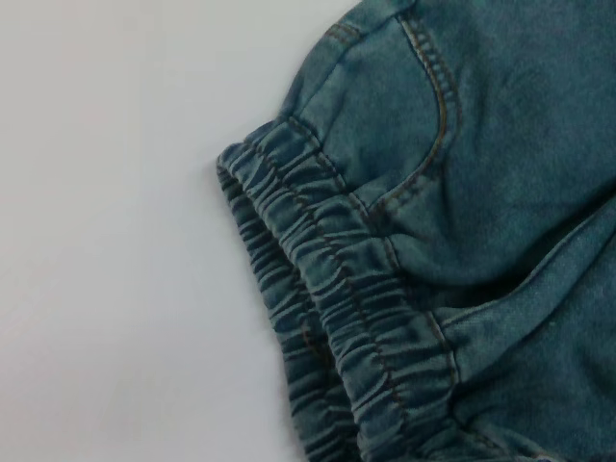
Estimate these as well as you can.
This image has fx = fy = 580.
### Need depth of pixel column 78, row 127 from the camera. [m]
It's roughly 0.323 m from the lens.

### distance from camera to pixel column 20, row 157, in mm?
Maybe 322 mm.

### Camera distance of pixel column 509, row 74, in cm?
Around 29.0 cm.

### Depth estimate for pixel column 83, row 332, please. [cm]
The camera is 28.6 cm from pixel column 83, row 332.

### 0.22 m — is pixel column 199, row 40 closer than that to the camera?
nope

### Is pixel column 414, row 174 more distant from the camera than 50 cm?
nope

